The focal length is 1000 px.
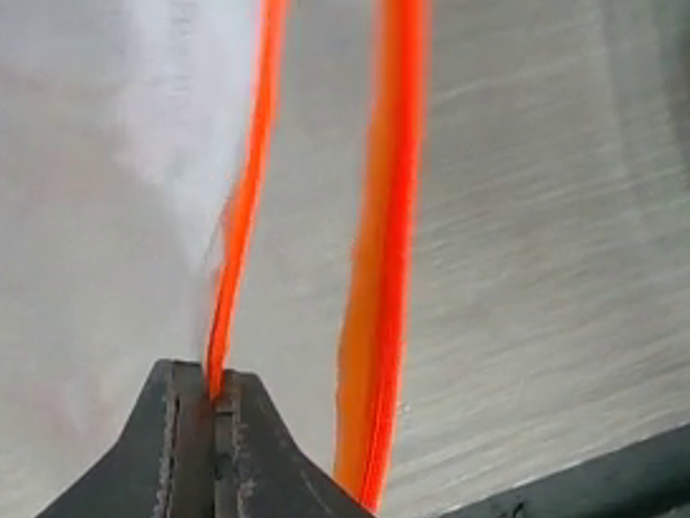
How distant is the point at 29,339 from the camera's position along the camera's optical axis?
0.423m

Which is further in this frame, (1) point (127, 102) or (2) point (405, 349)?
(2) point (405, 349)

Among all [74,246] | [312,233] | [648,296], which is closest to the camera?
[74,246]

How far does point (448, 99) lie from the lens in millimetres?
483

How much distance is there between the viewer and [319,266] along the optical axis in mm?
466

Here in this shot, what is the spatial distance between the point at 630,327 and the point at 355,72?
0.641 feet

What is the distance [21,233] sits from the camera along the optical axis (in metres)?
0.419

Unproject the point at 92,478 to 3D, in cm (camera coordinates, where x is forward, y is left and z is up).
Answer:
(9.7, 2.5, -2.2)

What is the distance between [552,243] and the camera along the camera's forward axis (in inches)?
19.96

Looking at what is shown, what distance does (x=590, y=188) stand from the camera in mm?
512

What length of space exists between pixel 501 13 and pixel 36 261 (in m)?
0.250

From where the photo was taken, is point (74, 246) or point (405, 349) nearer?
point (74, 246)

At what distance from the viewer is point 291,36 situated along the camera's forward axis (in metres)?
0.456

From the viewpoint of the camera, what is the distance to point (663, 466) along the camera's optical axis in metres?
0.543

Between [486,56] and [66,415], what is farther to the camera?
[486,56]

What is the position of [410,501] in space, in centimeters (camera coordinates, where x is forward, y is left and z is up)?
(49.0, -3.1, -11.8)

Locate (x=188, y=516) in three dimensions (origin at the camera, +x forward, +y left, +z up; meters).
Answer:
(0.093, 0.015, -0.024)

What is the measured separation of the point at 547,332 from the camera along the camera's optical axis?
0.509 m

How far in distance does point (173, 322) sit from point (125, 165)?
0.074 meters

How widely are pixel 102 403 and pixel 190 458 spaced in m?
0.343

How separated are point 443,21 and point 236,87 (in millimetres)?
108

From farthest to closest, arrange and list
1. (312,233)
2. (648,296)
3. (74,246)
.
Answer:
1. (648,296)
2. (312,233)
3. (74,246)

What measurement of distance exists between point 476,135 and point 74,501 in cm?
41.7
